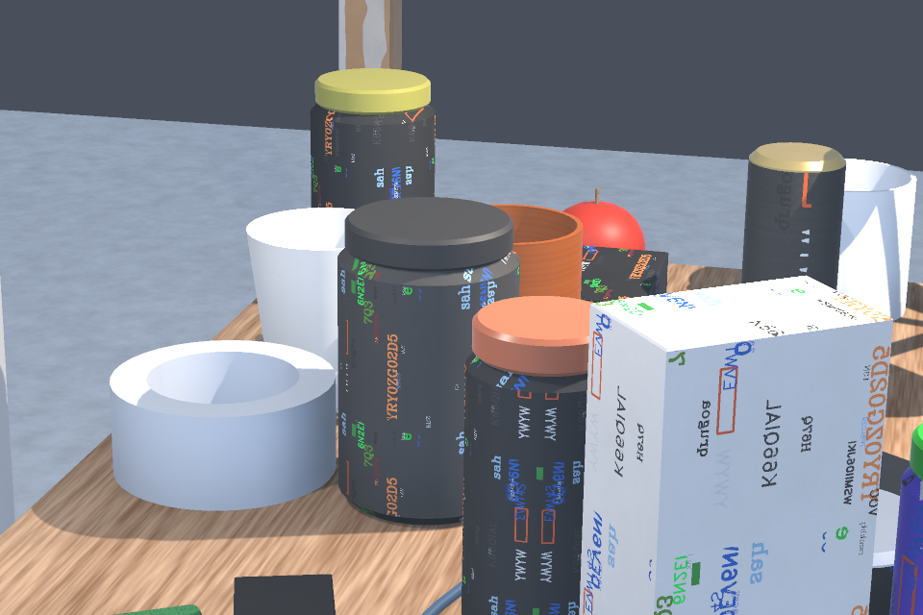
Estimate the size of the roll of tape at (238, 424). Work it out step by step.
True size ≈ 10.9 cm
Edges: (111, 427), (334, 423)
Apparent size = √((334 - 111)² + (427 - 423)²) = 223 px
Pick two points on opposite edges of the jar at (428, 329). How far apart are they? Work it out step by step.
True size ≈ 15.7 cm
Edges: (428, 197), (428, 524)
Apparent size = 524 - 197 = 327 px
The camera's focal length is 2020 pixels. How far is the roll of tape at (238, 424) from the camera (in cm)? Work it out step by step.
Depth = focal length × true size / apparent size = 2020 × 10.9 / 223 = 98.7 cm
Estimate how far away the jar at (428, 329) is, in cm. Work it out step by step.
Depth = focal length × true size / apparent size = 2020 × 15.7 / 327 = 97.0 cm
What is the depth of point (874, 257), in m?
1.23
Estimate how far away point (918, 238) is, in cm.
483.0
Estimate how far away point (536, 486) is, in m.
0.78
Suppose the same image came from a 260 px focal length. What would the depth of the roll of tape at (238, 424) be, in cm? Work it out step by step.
Depth = focal length × true size / apparent size = 260 × 10.9 / 223 = 12.7 cm
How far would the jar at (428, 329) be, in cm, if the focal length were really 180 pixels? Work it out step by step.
Depth = focal length × true size / apparent size = 180 × 15.7 / 327 = 8.6 cm
